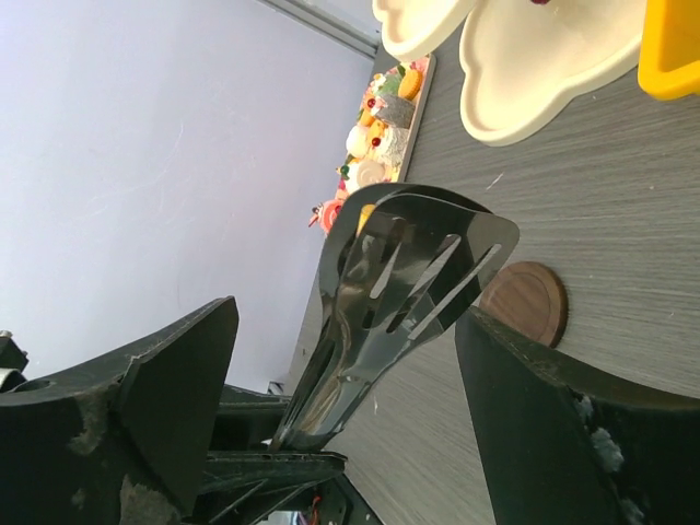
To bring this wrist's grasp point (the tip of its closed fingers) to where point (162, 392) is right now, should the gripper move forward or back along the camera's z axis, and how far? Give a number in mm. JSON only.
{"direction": "back", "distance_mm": 55}

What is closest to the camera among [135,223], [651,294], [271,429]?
[271,429]

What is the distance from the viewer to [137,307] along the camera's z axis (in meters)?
0.761

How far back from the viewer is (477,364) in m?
0.125

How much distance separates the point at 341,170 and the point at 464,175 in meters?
0.265

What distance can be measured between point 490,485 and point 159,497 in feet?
0.271

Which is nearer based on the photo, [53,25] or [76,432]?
[76,432]

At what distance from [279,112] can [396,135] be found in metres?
0.334

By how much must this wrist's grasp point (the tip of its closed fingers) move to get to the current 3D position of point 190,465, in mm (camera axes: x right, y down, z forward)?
(-40, 36, -37)

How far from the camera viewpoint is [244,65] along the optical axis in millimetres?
803

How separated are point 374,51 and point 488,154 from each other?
55.7 cm

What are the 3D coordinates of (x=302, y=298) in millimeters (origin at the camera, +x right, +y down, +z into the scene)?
(-101, 74, 883)

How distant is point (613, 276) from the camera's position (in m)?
0.296

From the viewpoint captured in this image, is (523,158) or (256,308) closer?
(523,158)

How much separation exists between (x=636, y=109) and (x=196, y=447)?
14.17 inches

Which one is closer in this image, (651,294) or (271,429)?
(271,429)

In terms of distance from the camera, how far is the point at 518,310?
0.354 metres

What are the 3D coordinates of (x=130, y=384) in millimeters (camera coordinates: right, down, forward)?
(-42, 23, 81)

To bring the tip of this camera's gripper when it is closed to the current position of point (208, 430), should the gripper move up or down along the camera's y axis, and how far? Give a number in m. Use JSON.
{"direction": "down", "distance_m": 0.031}

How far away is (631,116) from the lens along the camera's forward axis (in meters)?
0.315

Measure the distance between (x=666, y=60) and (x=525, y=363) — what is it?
0.250 metres

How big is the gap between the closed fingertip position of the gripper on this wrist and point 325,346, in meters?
0.015

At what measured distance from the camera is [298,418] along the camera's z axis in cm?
19.7

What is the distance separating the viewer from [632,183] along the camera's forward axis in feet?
0.987

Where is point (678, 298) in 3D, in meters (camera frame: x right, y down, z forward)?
(0.198, 0.022, 0.256)

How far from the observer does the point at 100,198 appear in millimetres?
725

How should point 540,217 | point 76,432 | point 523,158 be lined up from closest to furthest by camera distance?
point 76,432 < point 540,217 < point 523,158
